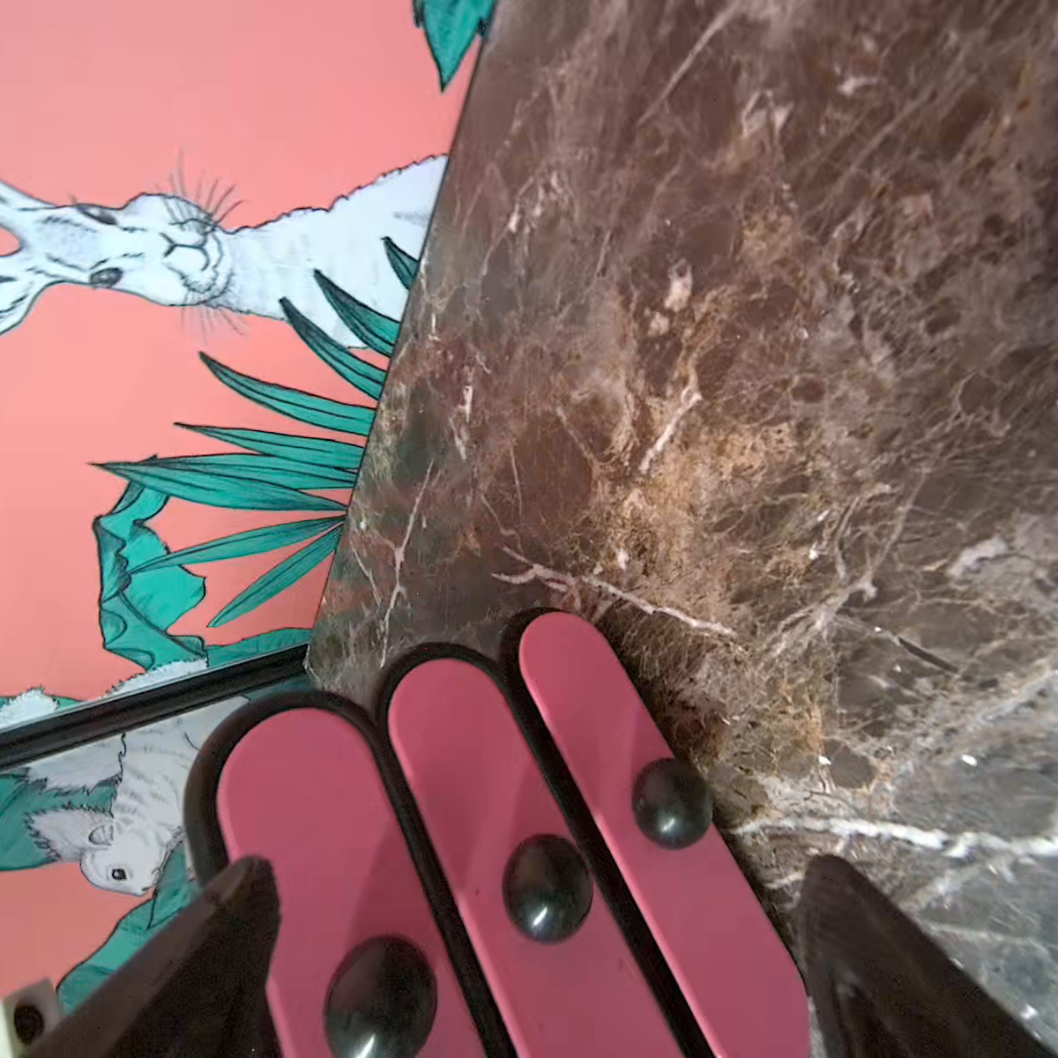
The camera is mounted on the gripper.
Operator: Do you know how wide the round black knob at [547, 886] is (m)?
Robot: Close to 0.029 m.
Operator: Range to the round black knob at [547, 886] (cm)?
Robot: Estimated at 18.9 cm.
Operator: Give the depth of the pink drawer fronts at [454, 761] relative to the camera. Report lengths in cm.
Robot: 22.4 cm from the camera.
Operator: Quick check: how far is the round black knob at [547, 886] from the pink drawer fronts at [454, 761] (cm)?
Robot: Close to 5.5 cm.
